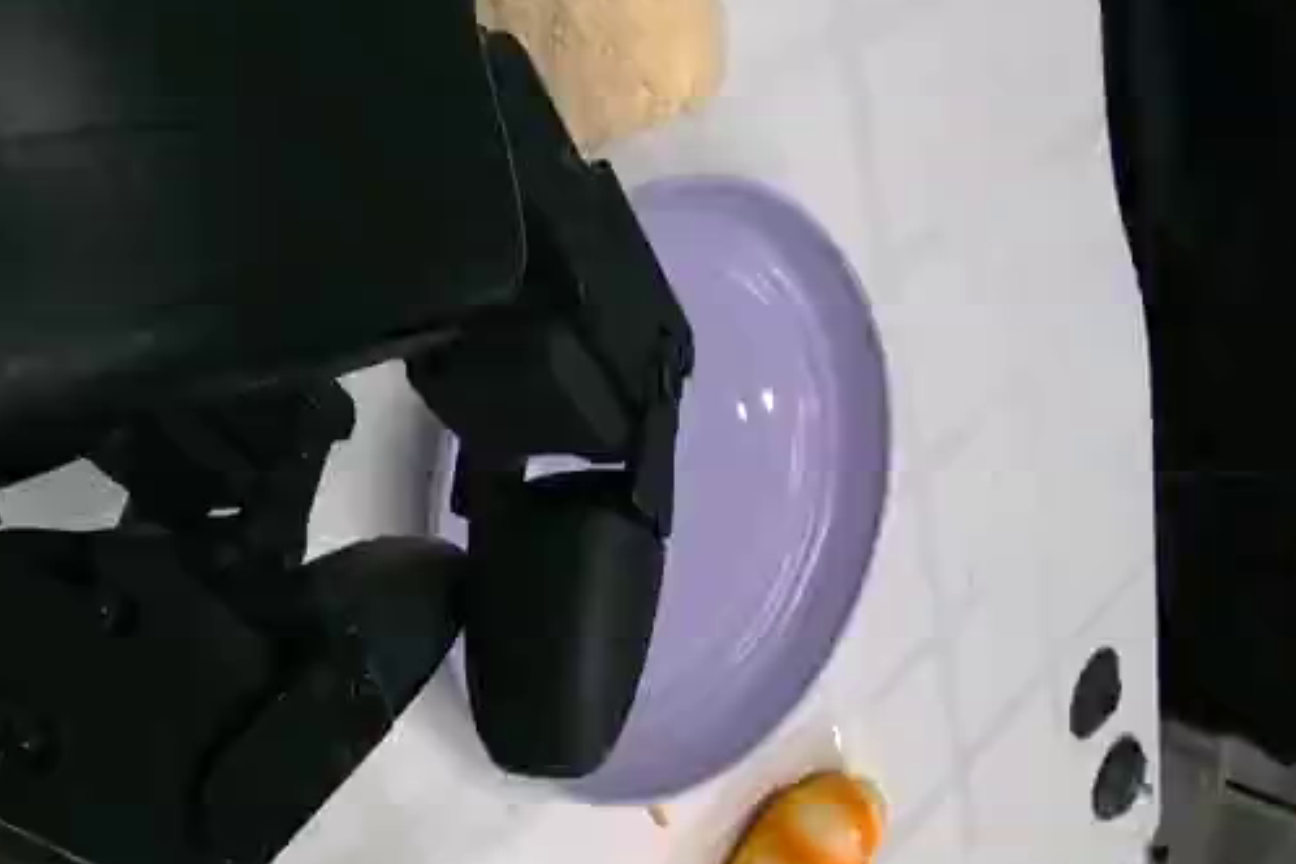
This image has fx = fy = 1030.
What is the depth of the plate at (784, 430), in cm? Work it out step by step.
Actual size ≈ 19.4 cm
Edges: (708, 776), (777, 192)
Size in the image = √((777 − 708)² + (776 − 192)²) = 588 px
Distance from the camera = focal length × actual size ÷ size in the image = 1030 × 19.4 ÷ 588 = 34.0 cm
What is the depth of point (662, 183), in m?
0.28
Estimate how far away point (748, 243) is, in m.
0.33
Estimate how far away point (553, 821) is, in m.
0.35
